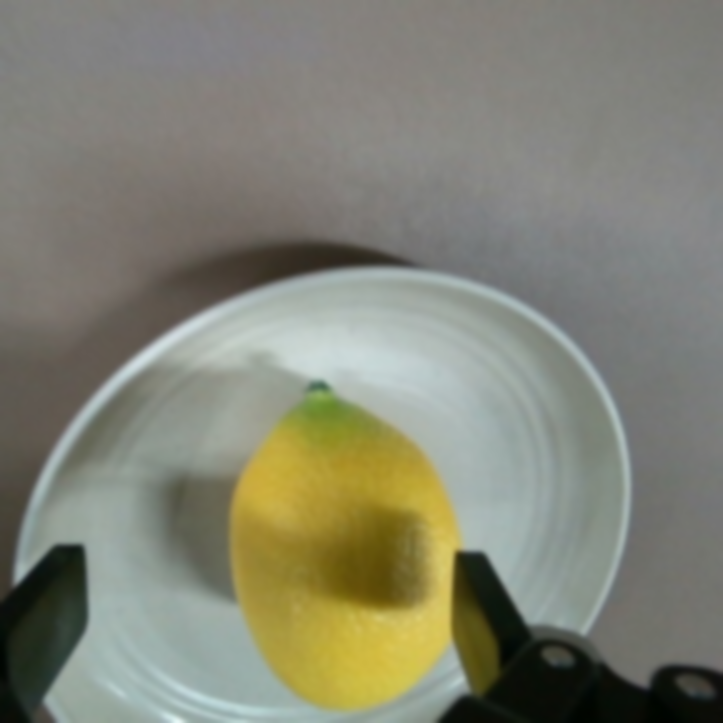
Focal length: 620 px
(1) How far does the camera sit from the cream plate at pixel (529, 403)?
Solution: 20.4 cm.
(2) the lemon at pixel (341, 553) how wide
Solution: 6.9 cm.
